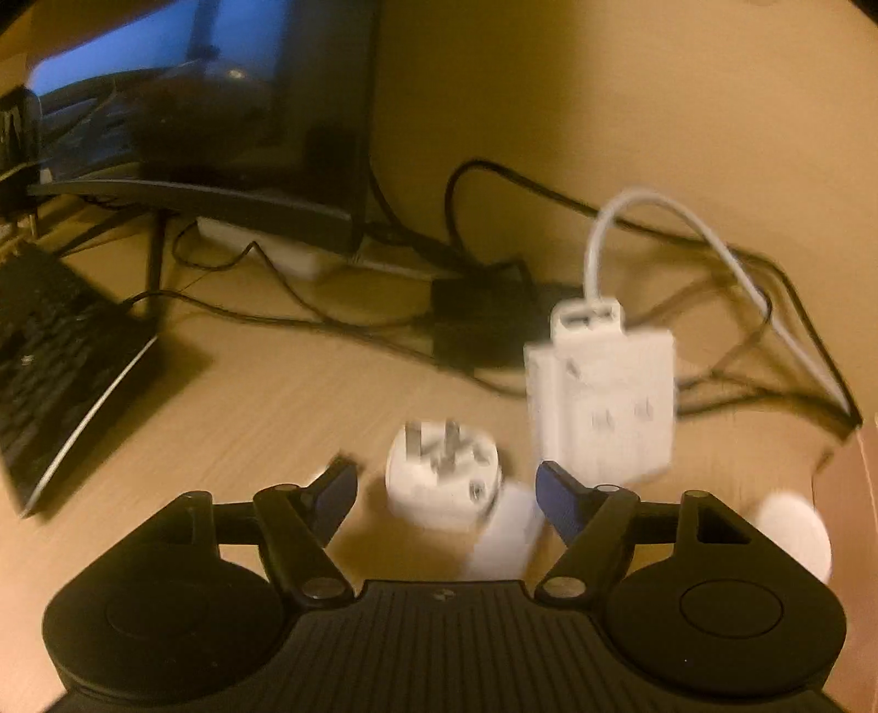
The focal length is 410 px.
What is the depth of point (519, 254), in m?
0.28
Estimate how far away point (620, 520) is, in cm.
7.6
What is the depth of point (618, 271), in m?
0.25
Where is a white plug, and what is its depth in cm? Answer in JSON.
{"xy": [443, 469], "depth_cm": 16.1}
